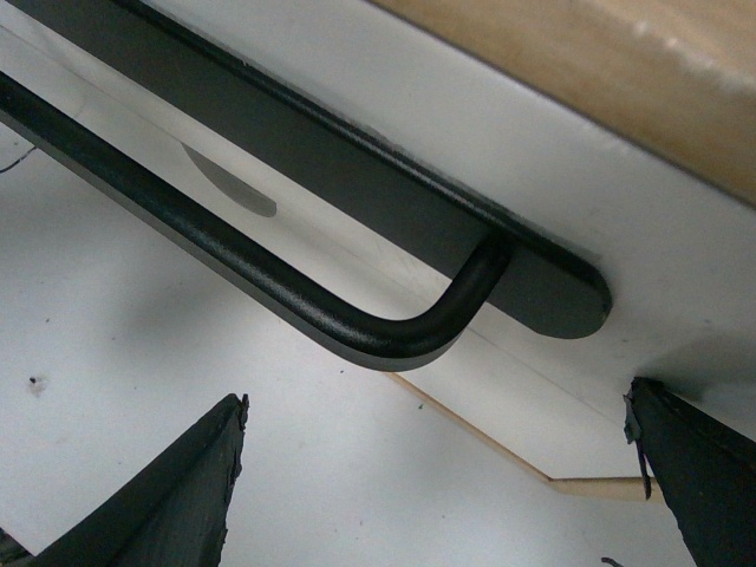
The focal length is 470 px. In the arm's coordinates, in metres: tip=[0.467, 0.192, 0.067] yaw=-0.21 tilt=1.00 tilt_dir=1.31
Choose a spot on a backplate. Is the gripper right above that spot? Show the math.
Backplate: at (567, 297)
Where the gripper would land: (415, 394)
Gap right in the picture ≈ 0.022 m
Gap up in the picture ≈ 0.011 m
Picture right, in the arm's axes = (cos(yaw), sin(yaw)) = (cos(-0.21), sin(-0.21)) = (0.978, -0.208)
Picture up, in the arm's axes = (-sin(yaw), cos(yaw)) = (0.208, 0.978)
Move = gap right * picture right + gap up * picture up = 0.022 * (0.978, -0.208) + 0.011 * (0.208, 0.978) = (0.024, 0.006) m
New position = tip + move = (0.467, 0.192) + (0.024, 0.006) = (0.491, 0.198) m
Length of the move = sqrt(0.024^2 + 0.006^2) = 0.025 m
Lined up (within 0.02 m)? 0.025 >= 0.02, so no
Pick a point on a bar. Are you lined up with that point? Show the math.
Bar: at (461, 297)
Where the gripper would land: (415, 394)
Gap right in the picture ≈ 0.003 m
Gap up in the picture ≈ 0.010 m
Picture right, in the arm's axes = (cos(yaw), sin(yaw)) = (cos(-0.21), sin(-0.21)) = (0.978, -0.208)
Picture up, in the arm's axes = (-sin(yaw), cos(yaw)) = (0.208, 0.978)
Move = gap right * picture right + gap up * picture up = 0.003 * (0.978, -0.208) + 0.010 * (0.208, 0.978) = (0.005, 0.009) m
New position = tip + move = (0.467, 0.192) + (0.005, 0.009) = (0.472, 0.201) m
Length of the move = sqrt(0.005^2 + 0.009^2) = 0.010 m
Lined up (within 0.02 m)? 0.010 < 0.02, so yes
